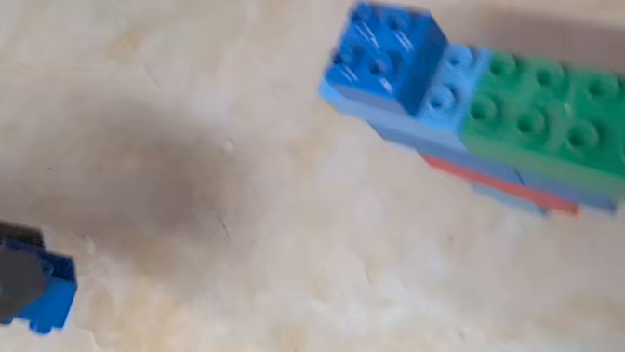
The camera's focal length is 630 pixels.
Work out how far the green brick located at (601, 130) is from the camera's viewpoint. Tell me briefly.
191 mm.
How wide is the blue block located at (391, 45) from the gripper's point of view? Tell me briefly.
Around 36 mm, I'd say.
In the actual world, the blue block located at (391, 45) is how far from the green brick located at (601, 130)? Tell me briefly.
The distance is about 72 mm.
